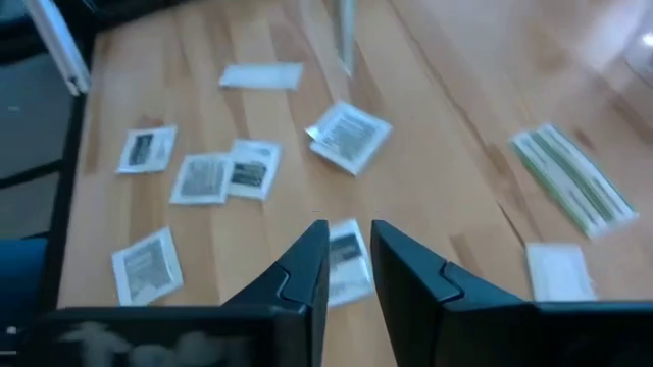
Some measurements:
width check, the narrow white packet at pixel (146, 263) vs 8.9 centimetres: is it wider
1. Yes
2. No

2

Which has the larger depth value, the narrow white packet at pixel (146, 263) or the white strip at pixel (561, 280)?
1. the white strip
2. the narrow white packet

2

